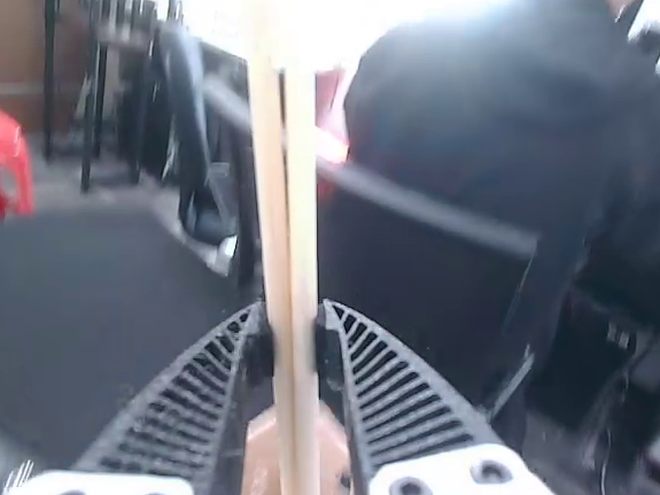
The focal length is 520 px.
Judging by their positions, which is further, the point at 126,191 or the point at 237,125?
the point at 126,191

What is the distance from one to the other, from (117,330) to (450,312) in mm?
334

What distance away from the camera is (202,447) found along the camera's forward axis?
0.085m

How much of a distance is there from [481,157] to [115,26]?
1.726 meters

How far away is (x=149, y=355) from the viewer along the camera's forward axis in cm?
46.6

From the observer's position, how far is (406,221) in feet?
1.720

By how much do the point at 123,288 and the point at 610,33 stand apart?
533mm

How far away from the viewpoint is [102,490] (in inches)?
2.91

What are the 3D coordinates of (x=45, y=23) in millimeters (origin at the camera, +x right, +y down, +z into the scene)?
(-1027, -808, 1860)

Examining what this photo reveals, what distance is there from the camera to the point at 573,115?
477mm

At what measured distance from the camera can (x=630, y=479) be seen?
1201mm

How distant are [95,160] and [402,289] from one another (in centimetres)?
182.6

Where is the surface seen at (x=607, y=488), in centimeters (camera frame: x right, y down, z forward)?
(60.7, 52.6, 115.8)

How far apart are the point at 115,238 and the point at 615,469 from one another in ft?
3.969

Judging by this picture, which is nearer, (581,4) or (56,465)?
(56,465)

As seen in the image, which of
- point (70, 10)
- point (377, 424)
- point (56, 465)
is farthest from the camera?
point (70, 10)

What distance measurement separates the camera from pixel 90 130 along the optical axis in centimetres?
191.0

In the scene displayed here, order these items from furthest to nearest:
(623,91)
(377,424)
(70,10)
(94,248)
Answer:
(70,10) → (94,248) → (623,91) → (377,424)

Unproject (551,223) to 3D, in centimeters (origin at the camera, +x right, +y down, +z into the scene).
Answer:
(21.6, -2.4, 51.0)

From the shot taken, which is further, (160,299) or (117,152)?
(117,152)

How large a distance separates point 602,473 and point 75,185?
1.822 m

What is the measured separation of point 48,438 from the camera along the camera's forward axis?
0.373 metres

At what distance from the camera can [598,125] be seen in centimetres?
47.7
